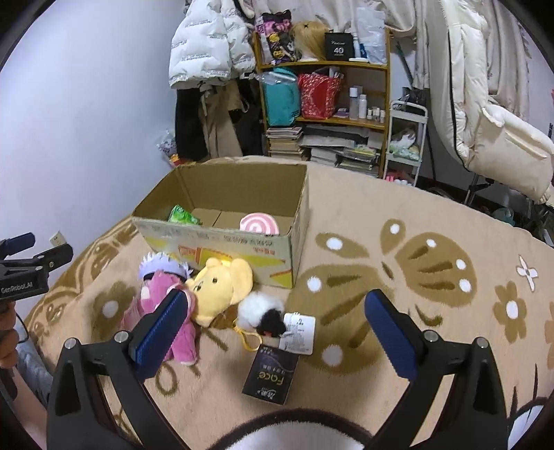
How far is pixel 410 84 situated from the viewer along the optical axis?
843 millimetres

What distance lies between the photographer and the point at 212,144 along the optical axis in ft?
3.886

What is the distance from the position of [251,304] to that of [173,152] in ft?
4.014

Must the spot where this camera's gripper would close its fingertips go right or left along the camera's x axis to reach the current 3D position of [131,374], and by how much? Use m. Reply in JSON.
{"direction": "left", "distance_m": 0.047}

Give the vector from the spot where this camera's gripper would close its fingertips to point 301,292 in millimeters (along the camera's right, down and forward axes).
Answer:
(33, 49, 153)

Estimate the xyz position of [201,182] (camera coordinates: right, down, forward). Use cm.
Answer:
(-14.0, -8.8, 37.4)

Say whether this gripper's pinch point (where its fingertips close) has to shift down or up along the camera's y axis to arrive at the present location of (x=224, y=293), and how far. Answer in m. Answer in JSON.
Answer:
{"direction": "down", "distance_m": 0.038}

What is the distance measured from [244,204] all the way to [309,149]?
3.115 feet

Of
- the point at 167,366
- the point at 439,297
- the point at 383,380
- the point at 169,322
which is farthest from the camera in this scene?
the point at 439,297

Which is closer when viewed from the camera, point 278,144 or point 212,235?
point 212,235

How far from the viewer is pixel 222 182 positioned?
365 millimetres

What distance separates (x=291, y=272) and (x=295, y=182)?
0.144 meters

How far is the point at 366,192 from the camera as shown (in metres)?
0.455

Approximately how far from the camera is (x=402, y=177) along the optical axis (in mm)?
1074

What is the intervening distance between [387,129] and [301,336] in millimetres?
1040

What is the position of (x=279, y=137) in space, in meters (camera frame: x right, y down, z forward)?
(0.020, -0.530, 1.146)

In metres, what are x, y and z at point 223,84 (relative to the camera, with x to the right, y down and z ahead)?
(-0.294, -0.809, 0.963)

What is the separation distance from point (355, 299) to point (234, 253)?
171mm

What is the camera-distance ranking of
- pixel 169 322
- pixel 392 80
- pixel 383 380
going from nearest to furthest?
pixel 169 322, pixel 383 380, pixel 392 80

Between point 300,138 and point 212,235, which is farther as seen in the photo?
point 300,138

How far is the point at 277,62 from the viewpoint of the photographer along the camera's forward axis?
0.877 m

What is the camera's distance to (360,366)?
0.643ft

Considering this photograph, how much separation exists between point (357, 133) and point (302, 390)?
1.182m

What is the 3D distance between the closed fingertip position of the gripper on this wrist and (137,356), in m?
0.091

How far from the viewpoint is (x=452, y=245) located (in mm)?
297

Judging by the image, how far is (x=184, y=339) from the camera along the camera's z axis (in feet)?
0.696

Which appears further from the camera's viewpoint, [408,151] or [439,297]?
[408,151]
